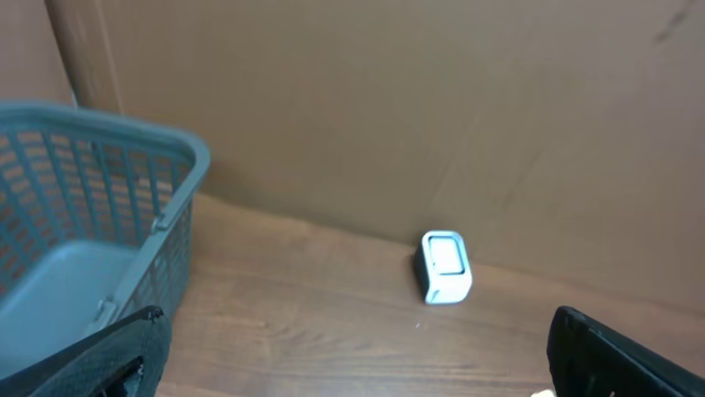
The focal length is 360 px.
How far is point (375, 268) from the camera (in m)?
0.747
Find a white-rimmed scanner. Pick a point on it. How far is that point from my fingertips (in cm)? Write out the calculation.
Where the fingertips would meet: at (351, 326), depth ≈ 9.5 cm
White-rimmed scanner: at (442, 263), depth ≈ 69.9 cm
Ahead = object depth − fingertip depth = 69.9 − 9.5 = 60.4 cm
Right of the fingertips ≈ 17.2 cm
Down from the fingertips ≈ 9.0 cm
Total distance = √(ahead² + right² + down²) = √(60.4² + 17.2² + 9.0²) = 63.4 cm
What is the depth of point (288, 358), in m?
0.573
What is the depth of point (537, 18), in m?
0.493
